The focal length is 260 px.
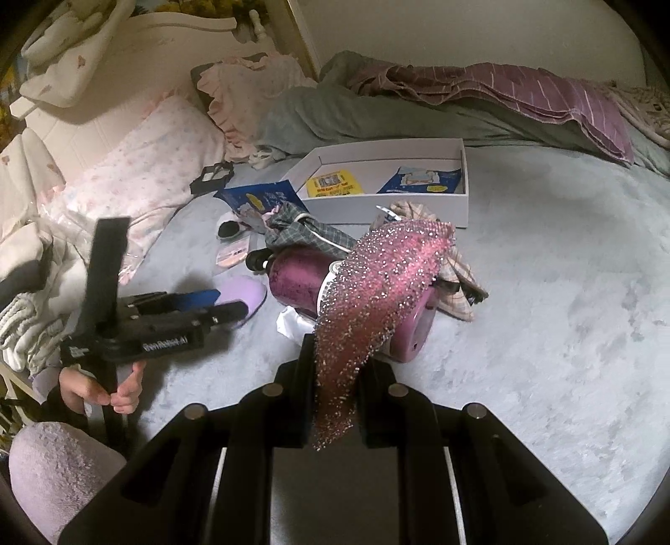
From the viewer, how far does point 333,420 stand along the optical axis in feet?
0.282

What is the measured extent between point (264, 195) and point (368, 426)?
0.793 feet

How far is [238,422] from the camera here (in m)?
0.060

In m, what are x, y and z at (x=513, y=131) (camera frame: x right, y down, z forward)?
(0.347, -0.279, 0.343)

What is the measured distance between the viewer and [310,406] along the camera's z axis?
7.6cm

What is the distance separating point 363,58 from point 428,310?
3.347 ft

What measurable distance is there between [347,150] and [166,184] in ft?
1.582

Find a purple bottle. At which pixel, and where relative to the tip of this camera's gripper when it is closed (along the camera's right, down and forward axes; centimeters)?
[297, 273], offset (-2.9, -3.9, 7.5)

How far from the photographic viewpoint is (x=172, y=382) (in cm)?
21.5

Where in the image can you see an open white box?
(426, 198)

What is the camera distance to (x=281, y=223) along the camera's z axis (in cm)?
24.0

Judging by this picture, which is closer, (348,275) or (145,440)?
(348,275)

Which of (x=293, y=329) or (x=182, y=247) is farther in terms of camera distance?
(x=182, y=247)

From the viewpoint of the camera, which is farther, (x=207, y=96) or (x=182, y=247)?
(x=207, y=96)

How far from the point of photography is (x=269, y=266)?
246mm

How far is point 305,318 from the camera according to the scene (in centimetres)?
20.7

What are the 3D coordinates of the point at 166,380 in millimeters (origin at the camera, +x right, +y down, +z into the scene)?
(-178, 112, 219)

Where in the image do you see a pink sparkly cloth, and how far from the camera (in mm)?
(377, 285), 88 mm

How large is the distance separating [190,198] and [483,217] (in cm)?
67.8

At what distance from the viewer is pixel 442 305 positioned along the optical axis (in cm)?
18.7
